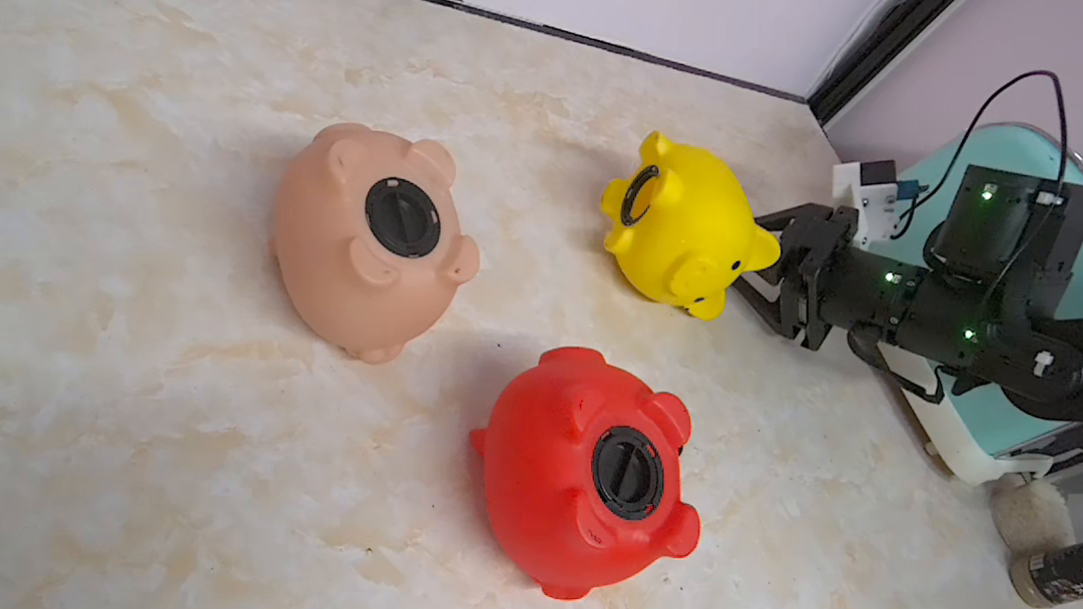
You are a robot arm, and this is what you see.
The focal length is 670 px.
The horizontal direction the yellow piggy bank at column 687, row 238 must move in the image to reach the peach-pink piggy bank at column 373, row 251 is left.
To reach the red piggy bank at column 580, row 444, the peach-pink piggy bank at column 373, row 251 would have to move horizontally in the image, toward the right.
Looking at the image, the yellow piggy bank at column 687, row 238 is positioned relative to the red piggy bank at column 580, row 444 in this vertical direction: up.
